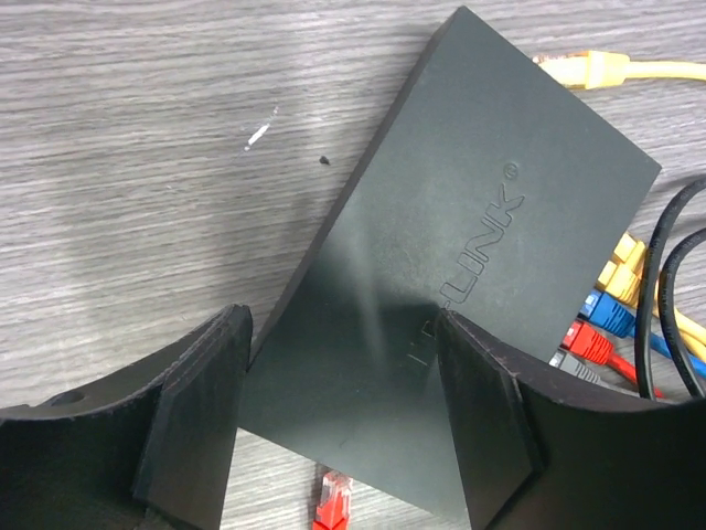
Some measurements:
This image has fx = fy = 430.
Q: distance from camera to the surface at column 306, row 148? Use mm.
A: 161 mm
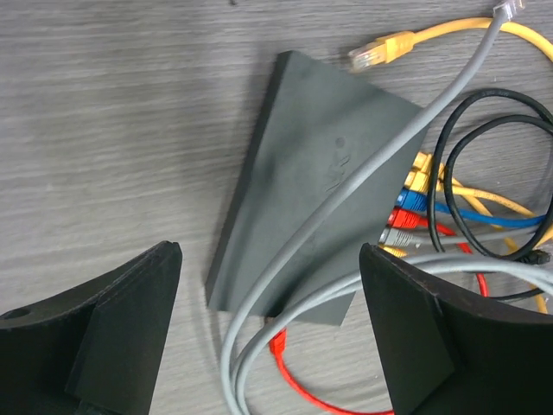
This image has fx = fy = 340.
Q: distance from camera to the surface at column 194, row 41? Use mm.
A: 181 mm
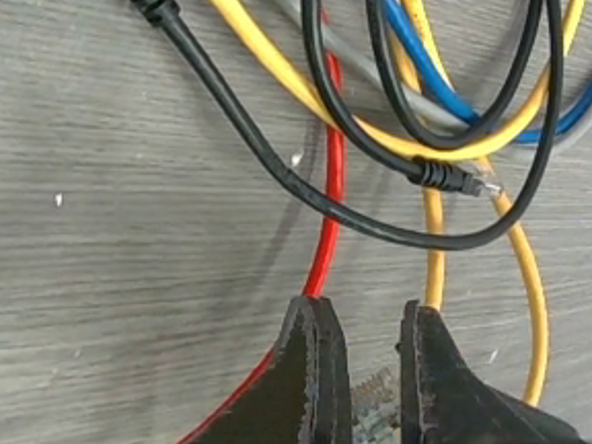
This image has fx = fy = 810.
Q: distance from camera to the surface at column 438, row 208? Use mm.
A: 299 mm
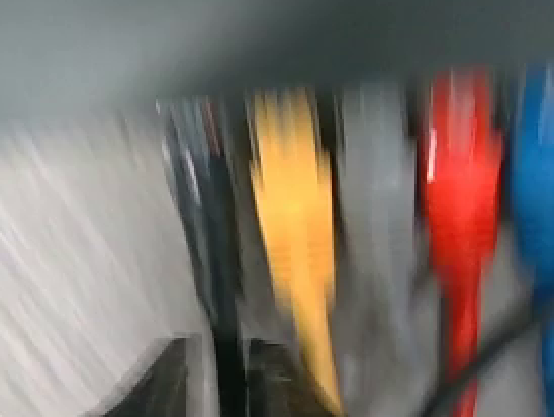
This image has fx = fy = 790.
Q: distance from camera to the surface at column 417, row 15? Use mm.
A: 120 mm
